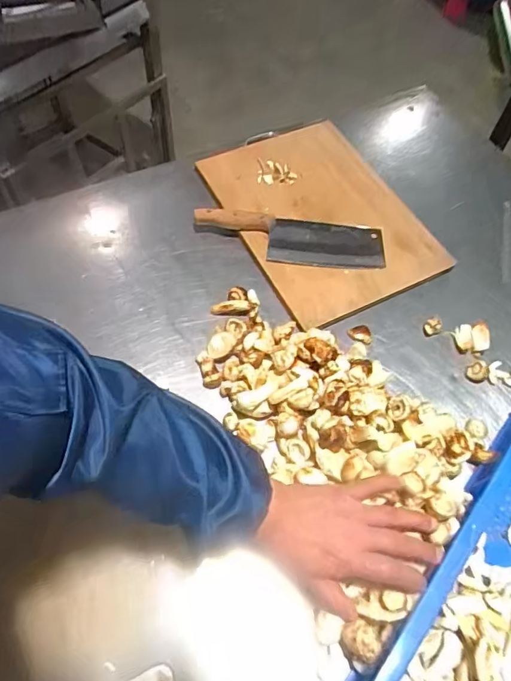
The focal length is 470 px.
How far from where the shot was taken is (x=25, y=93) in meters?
1.172

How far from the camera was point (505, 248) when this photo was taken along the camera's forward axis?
76.8 centimetres

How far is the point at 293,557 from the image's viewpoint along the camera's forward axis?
0.430 meters

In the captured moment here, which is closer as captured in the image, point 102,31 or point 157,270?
point 157,270

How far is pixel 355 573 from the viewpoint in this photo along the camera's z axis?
1.381 ft

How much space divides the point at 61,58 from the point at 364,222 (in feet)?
3.138

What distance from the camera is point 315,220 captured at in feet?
2.461

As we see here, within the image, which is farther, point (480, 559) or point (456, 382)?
point (456, 382)

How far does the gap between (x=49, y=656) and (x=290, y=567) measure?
0.849ft

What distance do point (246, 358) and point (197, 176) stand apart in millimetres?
373

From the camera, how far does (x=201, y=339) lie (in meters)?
0.662

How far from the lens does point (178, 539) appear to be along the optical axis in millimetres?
518

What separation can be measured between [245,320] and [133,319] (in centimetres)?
16.0

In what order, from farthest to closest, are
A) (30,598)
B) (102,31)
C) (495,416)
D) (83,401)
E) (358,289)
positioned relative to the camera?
1. (102,31)
2. (358,289)
3. (495,416)
4. (30,598)
5. (83,401)

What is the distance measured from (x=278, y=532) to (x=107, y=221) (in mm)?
557

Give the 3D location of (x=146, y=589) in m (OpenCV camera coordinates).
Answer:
(-0.116, 0.265, 0.498)

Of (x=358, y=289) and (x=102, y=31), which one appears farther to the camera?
(x=102, y=31)

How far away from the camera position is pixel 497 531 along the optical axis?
537mm

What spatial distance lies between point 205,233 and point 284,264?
0.451 feet

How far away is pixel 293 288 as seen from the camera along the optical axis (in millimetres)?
694

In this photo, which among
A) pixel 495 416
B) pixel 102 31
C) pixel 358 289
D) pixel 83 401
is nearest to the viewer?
pixel 83 401

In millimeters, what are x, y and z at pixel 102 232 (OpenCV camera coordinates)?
(-246, -173, 750)

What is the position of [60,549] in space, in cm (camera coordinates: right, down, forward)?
(-21.0, 22.5, 50.2)
